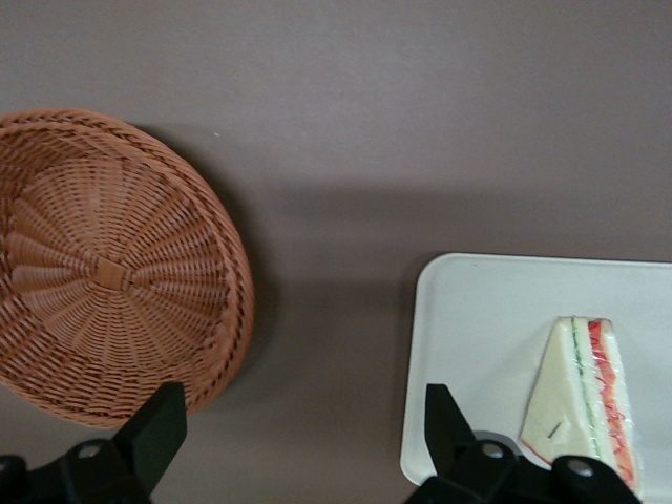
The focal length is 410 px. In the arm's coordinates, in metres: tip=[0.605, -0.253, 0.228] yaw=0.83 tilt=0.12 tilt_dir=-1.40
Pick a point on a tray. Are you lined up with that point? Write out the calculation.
Tray: pixel (486, 309)
Going straight down, the gripper lands at: (342, 250)
Error right in the picture ≈ 0.136 m
Error up in the picture ≈ -0.056 m
Picture right, in the arm's axes = (cos(yaw), sin(yaw)) = (cos(0.83), sin(0.83)) = (0.675, 0.738)
Picture up, in the arm's axes = (-sin(yaw), cos(yaw)) = (-0.738, 0.675)
Move = error right × picture right + error up × picture up = 0.136 × (0.675, 0.738) + (-0.056) × (-0.738, 0.675) = (0.133, 0.063) m
Goal = tip + move = (0.605, -0.253) + (0.133, 0.063) = (0.738, -0.190) m
Distance to move = √(0.133² + 0.063²) = 0.147 m
Lined up (within 0.02 m)? 0.147 ≥ 0.02, so no
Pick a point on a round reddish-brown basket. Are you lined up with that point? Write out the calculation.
Round reddish-brown basket: pixel (127, 296)
Going straight down, the gripper lands at: (342, 250)
Error right in the picture ≈ -0.209 m
Error up in the picture ≈ -0.044 m
Picture right, in the arm's axes = (cos(yaw), sin(yaw)) = (cos(0.83), sin(0.83)) = (0.675, 0.738)
Picture up, in the arm's axes = (-sin(yaw), cos(yaw)) = (-0.738, 0.675)
Move = error right × picture right + error up × picture up = -0.209 × (0.675, 0.738) + (-0.044) × (-0.738, 0.675) = (-0.109, -0.184) m
Goal = tip + move = (0.605, -0.253) + (-0.109, -0.184) = (0.496, -0.437) m
Distance to move = √((-0.109)² + (-0.184)²) = 0.214 m
Lined up (within 0.02 m)? 0.214 ≥ 0.02, so no
